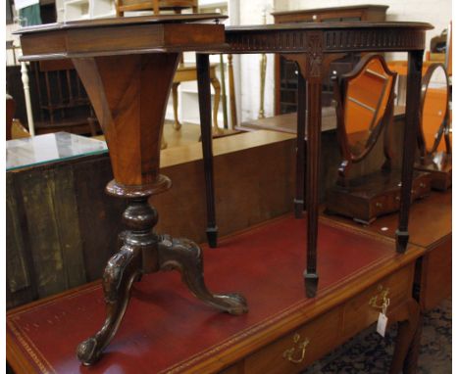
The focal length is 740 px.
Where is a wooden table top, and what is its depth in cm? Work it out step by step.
Position in the image: (123, 23)
Opposite edges: (15, 32), (227, 17)
Span in pixels = √((227 − 15)² + (32 − 17)²) = 213 px
Actual span ≈ 40.7 cm
Depth = focal length × actual span / span in pixels = 740 × 40.7 / 213 = 141.4 cm
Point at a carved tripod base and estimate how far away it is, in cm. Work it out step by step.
Position in the image: (147, 261)
Opposite edges: (76, 350), (188, 240)
Span in pixels = √((188 − 76)² + (350 − 240)²) = 157 px
Actual span ≈ 36.3 cm
Depth = focal length × actual span / span in pixels = 740 × 36.3 / 157 = 171.1 cm
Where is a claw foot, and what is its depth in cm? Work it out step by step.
Position in the image: (88, 351)
Opposite edges: (85, 364), (90, 338)
Span in pixels = √((90 − 85)² + (364 − 338)²) = 26 px
Actual span ≈ 6.0 cm
Depth = focal length × actual span / span in pixels = 740 × 6.0 / 26 = 170.8 cm
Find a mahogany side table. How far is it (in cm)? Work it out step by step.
Position in the image: (132, 140)
Opposite edges: (100, 354), (121, 20)
Span in pixels = √((121 − 100)² + (354 − 20)²) = 335 px
Actual span ≈ 70.9 cm
Depth = focal length × actual span / span in pixels = 740 × 70.9 / 335 = 156.6 cm
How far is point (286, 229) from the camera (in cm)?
244.1
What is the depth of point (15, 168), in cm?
184.9
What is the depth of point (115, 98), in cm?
155.1
